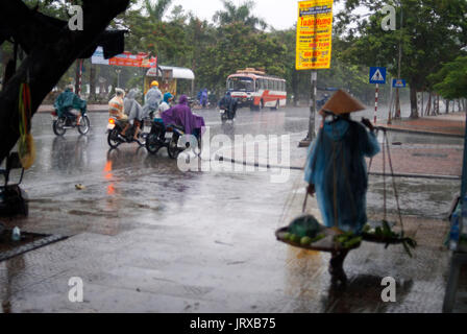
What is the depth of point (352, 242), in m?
5.059
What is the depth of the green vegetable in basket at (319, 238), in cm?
511.7
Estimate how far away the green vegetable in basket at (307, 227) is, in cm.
519.5
